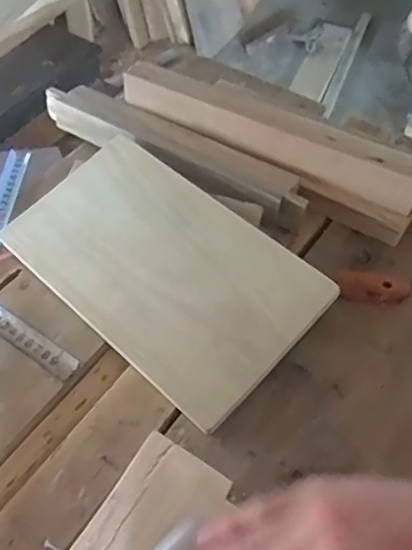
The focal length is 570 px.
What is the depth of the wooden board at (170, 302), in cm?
50.1
